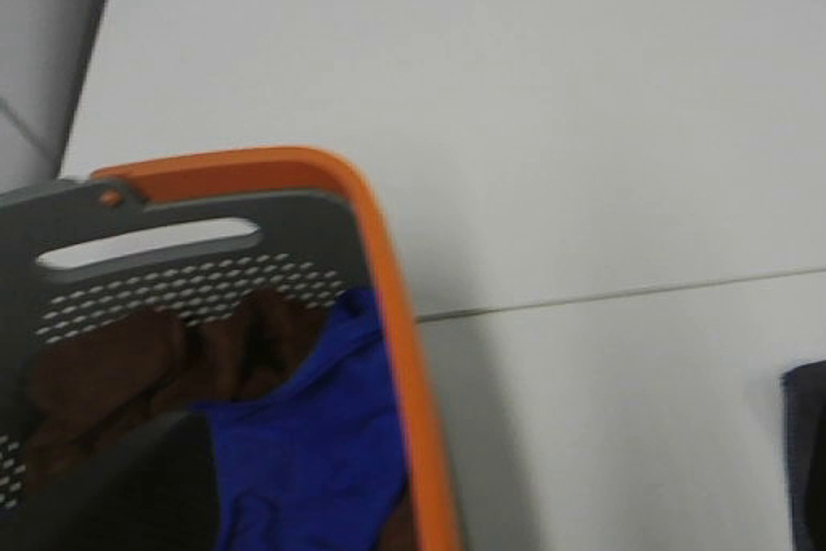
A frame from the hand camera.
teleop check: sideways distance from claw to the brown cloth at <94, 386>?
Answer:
left by 9.1 inches
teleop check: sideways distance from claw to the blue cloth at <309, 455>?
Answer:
left by 4.3 inches
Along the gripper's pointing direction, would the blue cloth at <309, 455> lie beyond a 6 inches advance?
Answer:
yes
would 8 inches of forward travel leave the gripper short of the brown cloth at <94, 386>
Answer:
yes
